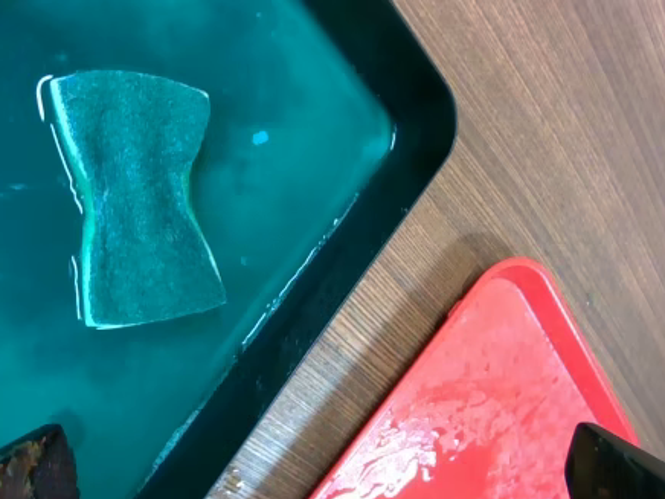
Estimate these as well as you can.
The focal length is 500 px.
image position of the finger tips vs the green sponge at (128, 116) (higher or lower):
Lower.
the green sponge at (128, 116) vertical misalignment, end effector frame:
Up 4.7 centimetres.
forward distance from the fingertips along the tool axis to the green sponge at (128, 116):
10.7 centimetres.
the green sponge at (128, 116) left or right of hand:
Left.
